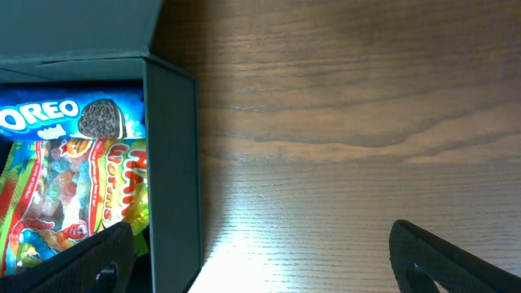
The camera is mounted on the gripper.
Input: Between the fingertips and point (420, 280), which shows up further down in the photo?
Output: In the photo, point (420, 280) appears further down.
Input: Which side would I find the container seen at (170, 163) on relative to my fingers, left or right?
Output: It's left for the container seen at (170, 163).
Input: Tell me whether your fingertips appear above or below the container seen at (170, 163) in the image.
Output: The fingertips appear below the container seen at (170, 163) in the image.
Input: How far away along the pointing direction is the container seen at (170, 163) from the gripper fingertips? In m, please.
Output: 0.095 m ahead.
